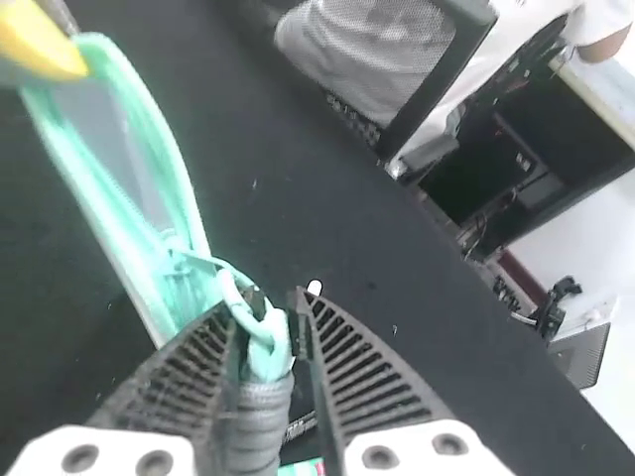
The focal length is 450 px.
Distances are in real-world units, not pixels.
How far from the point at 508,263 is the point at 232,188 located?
64.96 inches

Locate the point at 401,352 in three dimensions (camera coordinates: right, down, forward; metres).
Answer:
(0.081, 0.109, 0.407)

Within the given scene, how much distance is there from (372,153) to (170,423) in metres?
0.501

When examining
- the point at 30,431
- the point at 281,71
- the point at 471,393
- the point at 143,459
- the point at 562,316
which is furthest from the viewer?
the point at 562,316

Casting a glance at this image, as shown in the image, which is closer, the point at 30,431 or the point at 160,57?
the point at 30,431

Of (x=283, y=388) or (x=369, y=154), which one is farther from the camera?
(x=369, y=154)

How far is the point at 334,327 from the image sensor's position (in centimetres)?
11.3

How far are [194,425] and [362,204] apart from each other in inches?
16.65

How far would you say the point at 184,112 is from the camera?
45.0 cm

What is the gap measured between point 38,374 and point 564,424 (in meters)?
0.465

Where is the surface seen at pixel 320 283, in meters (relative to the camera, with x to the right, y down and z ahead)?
(0.009, 0.047, 0.409)

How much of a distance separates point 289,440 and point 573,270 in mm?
1697

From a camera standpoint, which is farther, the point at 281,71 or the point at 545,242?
the point at 545,242

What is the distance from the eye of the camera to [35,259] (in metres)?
0.313

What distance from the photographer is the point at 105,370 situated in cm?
29.5

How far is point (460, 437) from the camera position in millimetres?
79

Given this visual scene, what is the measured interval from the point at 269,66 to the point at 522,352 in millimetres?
440

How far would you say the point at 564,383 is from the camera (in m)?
0.482

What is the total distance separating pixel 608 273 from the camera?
160.5 cm

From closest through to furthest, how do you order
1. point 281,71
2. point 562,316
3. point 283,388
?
point 283,388 → point 281,71 → point 562,316

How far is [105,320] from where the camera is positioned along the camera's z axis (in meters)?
0.312

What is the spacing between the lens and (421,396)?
0.293ft

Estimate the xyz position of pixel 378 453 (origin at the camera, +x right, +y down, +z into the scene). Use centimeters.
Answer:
(1.1, 3.8, 7.8)
